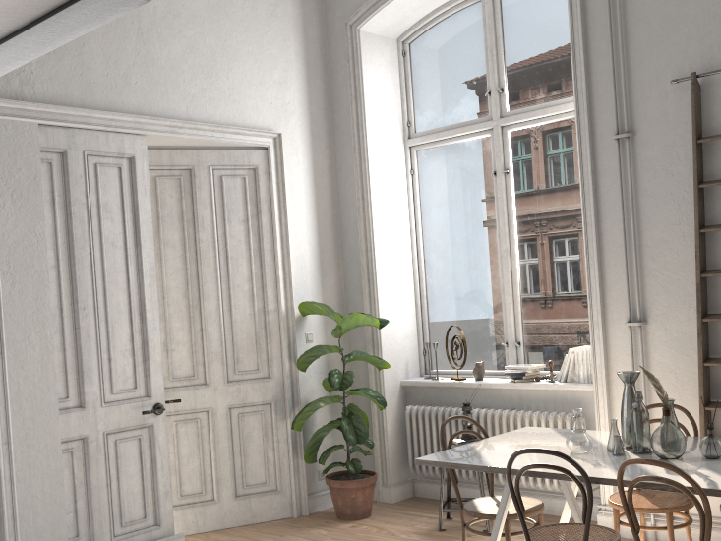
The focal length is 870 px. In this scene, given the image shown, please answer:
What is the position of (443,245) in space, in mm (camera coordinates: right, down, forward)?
(664, -200, 7068)

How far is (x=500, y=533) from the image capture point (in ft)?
14.3

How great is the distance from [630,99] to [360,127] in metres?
2.23

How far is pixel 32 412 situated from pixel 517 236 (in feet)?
11.9

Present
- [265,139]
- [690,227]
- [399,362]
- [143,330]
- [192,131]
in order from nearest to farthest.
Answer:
[690,227], [143,330], [192,131], [265,139], [399,362]

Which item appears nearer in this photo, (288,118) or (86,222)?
(86,222)

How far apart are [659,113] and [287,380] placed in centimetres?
319

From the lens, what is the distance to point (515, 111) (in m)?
6.57

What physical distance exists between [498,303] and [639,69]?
6.81 feet

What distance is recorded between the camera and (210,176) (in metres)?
6.42

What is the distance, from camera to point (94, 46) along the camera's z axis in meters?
5.57

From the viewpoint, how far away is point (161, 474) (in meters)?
5.71

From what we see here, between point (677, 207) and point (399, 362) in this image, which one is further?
point (399, 362)

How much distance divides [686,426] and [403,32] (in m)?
3.83

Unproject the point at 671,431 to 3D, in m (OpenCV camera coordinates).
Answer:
(1.44, 0.75, 4.07)

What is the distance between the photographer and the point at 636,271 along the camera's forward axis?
5.41 meters

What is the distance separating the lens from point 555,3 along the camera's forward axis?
6359mm

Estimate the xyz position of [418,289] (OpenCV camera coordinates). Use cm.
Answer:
(48, 16, 720)

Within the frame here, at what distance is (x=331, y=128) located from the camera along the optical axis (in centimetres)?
715

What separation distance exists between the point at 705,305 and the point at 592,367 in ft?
2.76

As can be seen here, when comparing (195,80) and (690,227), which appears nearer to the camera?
(690,227)

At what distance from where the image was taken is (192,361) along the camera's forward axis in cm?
631

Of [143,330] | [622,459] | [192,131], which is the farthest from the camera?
[192,131]
